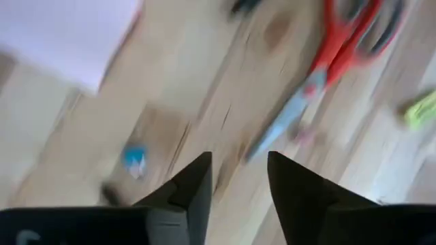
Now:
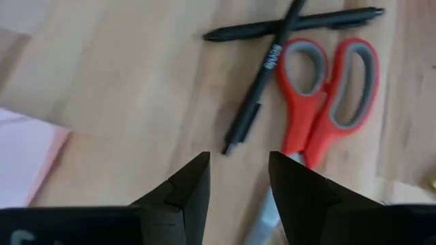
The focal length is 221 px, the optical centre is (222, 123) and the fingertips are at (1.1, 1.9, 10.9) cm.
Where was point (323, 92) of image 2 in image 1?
[356, 25]
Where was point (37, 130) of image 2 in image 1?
out of view
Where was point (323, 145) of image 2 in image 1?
[342, 69]
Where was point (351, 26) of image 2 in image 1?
out of view
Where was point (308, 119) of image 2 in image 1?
[338, 45]
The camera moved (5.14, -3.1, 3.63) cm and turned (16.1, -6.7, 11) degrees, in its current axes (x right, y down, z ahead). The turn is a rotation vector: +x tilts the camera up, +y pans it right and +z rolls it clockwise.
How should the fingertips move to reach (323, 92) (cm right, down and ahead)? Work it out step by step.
Same point in image 1: (356, 25)
Lens distortion: small
Corrected for the turn = (356, 25) rotated by (-16.1, 6.7, -11) degrees = (363, 63)
Parallax in x = 363 − 323 = 40 px
Pixels from centre = 363 − 222 = 141 px
Depth = (focal length × move right − pixels from centre × move ahead) / parallax = (221 × 5.14 − 141 × 3.63) / 40 = (1135.94 − 511.83) / 40 = 624.11 / 40 = 15.6 cm
Right of the camera = (x − centre x) × depth / focal length = (323 − 222) × 15.6 / 221 = 7.1 cm
Down from the camera = (y − centre y) × depth / focal length = (92 − 123) × 15.6 / 221 = -2.2 cm
Offset = (right, down, depth) − fingertips = (7.1, -2.2, 15.6) − (1.1, 1.9, 10.9) = (6.0, -4.1, 4.7) cm
Would the fingertips close on that exact spot? no
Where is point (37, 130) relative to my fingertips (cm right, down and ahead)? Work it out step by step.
Same point in image 1: out of view, so can't triangulate
Estimated depth ≈ 13.7 cm
Right of the camera = (x − centre x) × depth / focal length = (37 − 222) × 13.7 / 221 = -11.5 cm
Down from the camera = (y − centre y) × depth / focal length = (130 − 123) × 13.7 / 221 = 0.4 cm
Offset = (right, down, depth) − fingertips = (-11.5, 0.4, 13.7) − (1.1, 1.9, 10.9) = (-12.6, -1.5, 2.8) cm
Would the fingertips close on that exact spot? no
